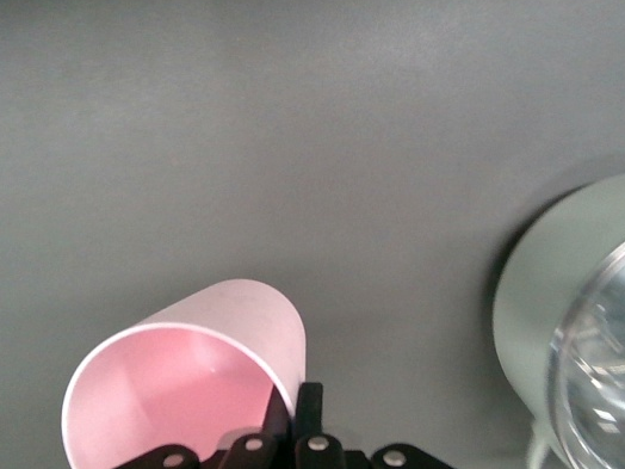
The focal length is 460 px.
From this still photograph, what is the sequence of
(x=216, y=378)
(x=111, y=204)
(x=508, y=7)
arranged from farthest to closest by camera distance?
1. (x=111, y=204)
2. (x=508, y=7)
3. (x=216, y=378)

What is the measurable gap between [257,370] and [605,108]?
36.5 centimetres

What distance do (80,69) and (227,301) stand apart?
1.051 feet

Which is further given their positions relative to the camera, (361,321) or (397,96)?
(361,321)

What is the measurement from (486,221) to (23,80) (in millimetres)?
422

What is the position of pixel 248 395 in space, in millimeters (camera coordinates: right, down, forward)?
(-30, 76, 215)

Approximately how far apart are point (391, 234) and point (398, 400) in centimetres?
17.0

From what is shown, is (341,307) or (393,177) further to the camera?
(341,307)

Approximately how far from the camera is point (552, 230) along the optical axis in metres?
0.36

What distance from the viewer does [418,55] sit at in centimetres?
38.6

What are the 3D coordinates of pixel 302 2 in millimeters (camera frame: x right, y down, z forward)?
(-8, -188, 381)

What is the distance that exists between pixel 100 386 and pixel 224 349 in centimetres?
6.6

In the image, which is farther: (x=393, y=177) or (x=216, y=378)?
(x=393, y=177)

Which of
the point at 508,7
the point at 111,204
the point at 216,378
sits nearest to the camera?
the point at 216,378

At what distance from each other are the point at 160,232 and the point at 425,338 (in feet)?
0.88

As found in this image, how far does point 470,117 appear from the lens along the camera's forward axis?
39.5 cm

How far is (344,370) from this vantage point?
1.471ft

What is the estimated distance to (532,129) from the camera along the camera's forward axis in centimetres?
39.5

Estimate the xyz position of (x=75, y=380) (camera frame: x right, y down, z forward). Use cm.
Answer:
(-7.8, 4.8, 14.9)

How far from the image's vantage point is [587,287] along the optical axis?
0.963ft

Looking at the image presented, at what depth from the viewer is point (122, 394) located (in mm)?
176

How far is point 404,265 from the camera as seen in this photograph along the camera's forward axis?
0.42m

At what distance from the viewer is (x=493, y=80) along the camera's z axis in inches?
15.27
